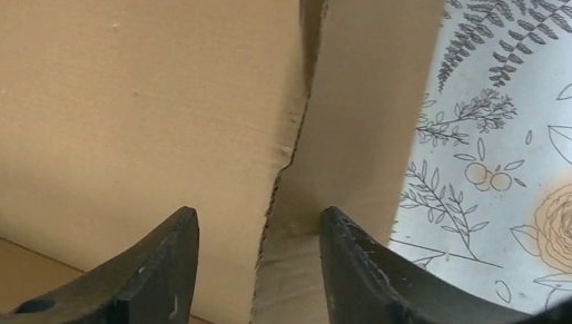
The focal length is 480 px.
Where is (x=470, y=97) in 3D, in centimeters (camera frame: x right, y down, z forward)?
(7.9, -2.8, 21.0)

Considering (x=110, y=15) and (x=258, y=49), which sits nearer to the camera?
(x=258, y=49)

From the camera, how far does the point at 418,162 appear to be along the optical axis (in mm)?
221

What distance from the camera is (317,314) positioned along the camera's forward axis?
0.517ft

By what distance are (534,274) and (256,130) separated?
139 millimetres

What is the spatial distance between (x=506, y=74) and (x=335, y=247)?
12.9 centimetres

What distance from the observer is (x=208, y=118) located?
0.776 feet

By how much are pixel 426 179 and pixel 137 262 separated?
0.156 metres

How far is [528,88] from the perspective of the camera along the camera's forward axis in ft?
0.667

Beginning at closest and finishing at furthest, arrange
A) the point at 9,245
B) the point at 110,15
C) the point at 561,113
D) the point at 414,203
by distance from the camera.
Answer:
1. the point at 561,113
2. the point at 414,203
3. the point at 110,15
4. the point at 9,245

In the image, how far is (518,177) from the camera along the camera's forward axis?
21.0cm

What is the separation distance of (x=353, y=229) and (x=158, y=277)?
5.0cm

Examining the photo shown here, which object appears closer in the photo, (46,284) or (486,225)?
(486,225)

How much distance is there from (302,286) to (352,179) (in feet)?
0.124

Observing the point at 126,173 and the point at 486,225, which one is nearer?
the point at 486,225

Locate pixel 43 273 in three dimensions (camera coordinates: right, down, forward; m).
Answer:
(-0.141, 0.065, 0.272)

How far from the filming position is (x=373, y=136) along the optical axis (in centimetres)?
16.1

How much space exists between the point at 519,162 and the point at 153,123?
17.3 centimetres

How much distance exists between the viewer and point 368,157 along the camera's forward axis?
0.163m

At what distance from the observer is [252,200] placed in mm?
236

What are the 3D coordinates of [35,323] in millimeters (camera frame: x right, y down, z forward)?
(-31, 20, 57)

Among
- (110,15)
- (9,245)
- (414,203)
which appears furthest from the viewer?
(9,245)

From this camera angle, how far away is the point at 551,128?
0.203 m
